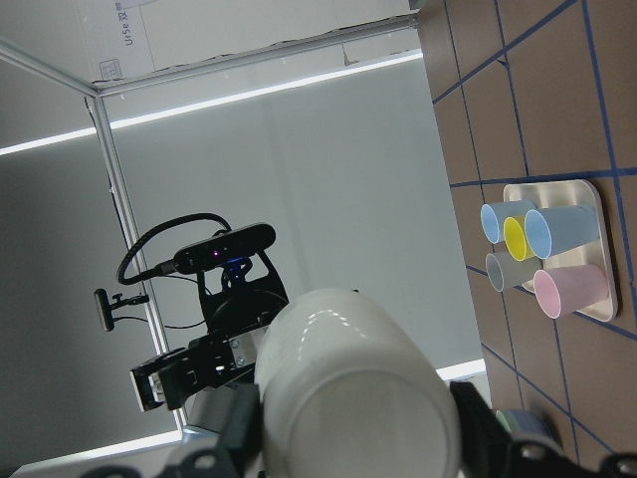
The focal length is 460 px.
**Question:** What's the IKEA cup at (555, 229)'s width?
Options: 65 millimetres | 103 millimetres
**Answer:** 65 millimetres

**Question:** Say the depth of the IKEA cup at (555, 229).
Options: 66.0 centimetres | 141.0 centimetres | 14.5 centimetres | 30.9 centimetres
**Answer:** 66.0 centimetres

